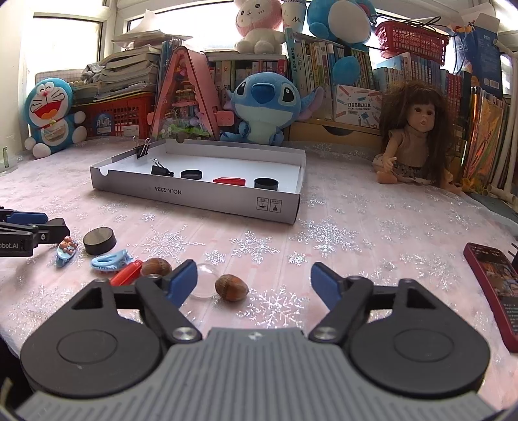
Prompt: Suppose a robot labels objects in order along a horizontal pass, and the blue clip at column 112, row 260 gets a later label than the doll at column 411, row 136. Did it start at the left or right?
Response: right

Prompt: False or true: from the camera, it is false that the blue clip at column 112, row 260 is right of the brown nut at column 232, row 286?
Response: true

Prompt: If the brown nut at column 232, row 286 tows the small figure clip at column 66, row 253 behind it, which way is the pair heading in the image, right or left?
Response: right

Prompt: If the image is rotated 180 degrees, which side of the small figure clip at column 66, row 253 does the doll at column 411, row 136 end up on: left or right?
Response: left

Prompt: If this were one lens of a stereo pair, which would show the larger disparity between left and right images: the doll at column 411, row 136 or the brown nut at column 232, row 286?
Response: the brown nut

